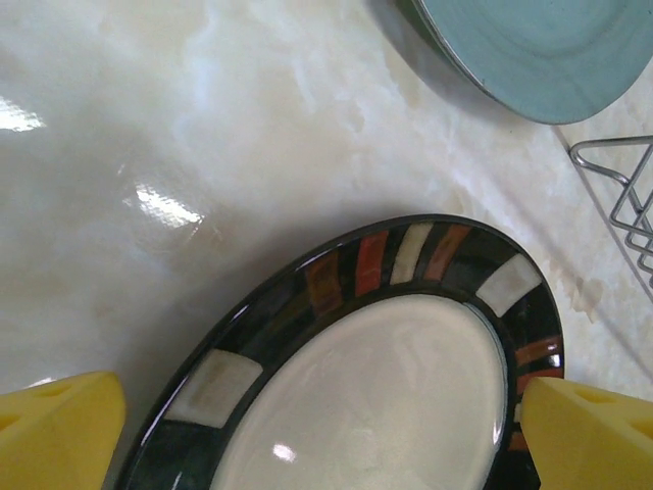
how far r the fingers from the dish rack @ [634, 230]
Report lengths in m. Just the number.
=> 0.221
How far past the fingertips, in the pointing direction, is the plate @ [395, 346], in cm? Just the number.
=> 6.6
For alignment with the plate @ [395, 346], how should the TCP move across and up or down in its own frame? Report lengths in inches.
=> right 1.2; down 1.6
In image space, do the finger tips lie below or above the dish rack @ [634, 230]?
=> below
